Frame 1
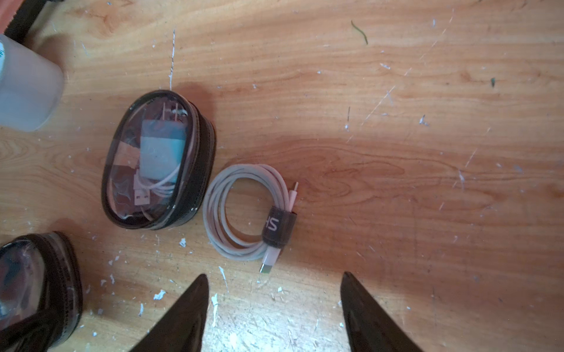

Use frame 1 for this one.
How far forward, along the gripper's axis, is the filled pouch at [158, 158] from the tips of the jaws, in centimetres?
Roughly 8.3 centimeters
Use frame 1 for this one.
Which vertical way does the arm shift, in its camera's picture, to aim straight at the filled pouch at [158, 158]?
Up
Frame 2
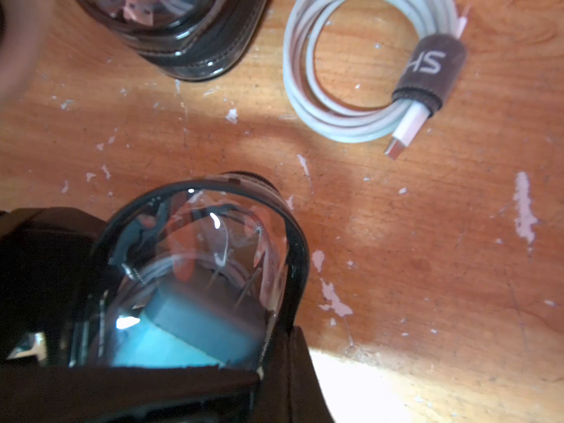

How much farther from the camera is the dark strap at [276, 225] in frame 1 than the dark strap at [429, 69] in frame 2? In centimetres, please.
4.6 centimeters
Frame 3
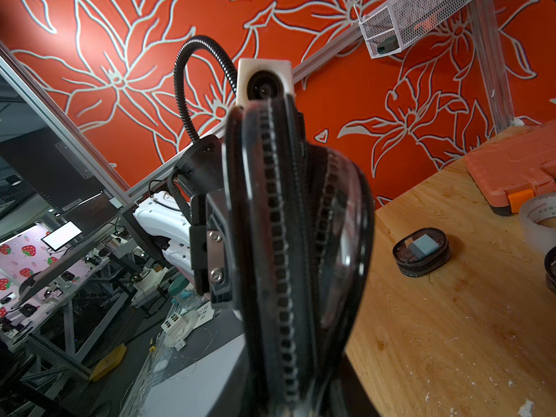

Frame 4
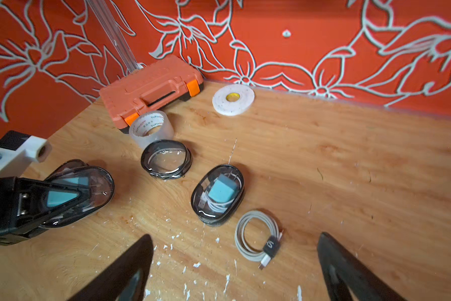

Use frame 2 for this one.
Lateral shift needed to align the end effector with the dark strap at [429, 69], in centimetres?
5.2 centimeters right
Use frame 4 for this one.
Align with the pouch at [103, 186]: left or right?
Left
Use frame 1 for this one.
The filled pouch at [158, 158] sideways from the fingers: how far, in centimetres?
9.5 centimeters left
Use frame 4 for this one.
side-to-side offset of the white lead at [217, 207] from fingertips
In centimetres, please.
3.5 centimeters left
